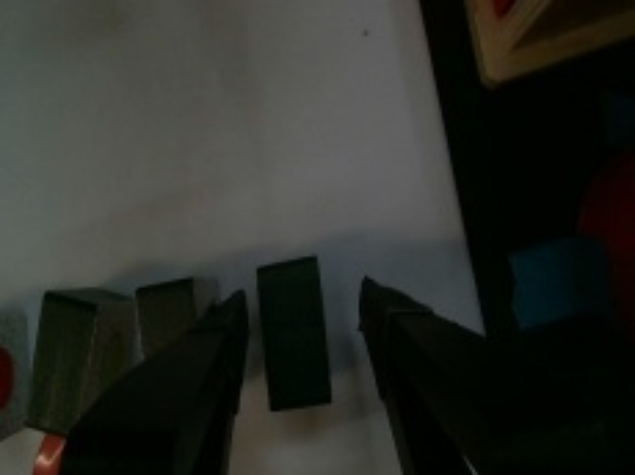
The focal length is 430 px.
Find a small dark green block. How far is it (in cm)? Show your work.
Pixel: (291, 294)
Edges: (262, 337), (325, 330)
Size in the image = √((325 − 262)² + (337 − 330)²) = 63 px
True size ≈ 2.2 cm
Distance = focal length × true size ÷ size in the image = 430 × 2.2 ÷ 63 = 15.0 cm
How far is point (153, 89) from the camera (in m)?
0.19
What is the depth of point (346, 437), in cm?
17.5
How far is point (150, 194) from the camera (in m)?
0.18
